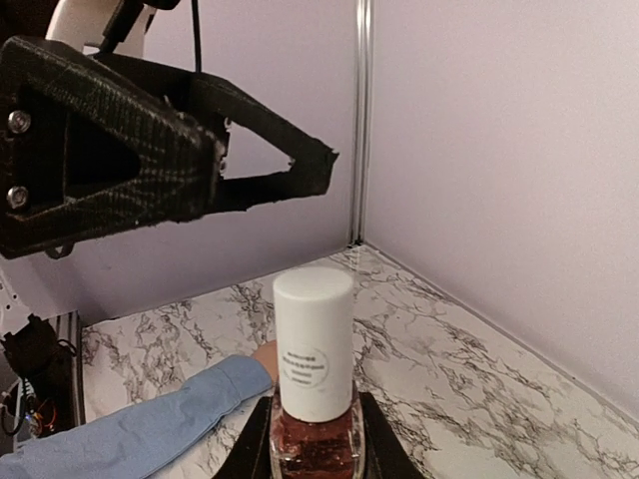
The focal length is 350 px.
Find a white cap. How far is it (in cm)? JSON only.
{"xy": [314, 296], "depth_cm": 6.2}
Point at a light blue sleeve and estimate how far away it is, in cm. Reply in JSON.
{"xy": [132, 443], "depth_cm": 34.1}
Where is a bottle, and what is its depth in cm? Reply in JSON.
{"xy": [316, 409], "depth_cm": 6.8}
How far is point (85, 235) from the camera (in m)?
0.07
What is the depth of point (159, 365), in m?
0.51
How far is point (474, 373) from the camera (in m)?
0.49
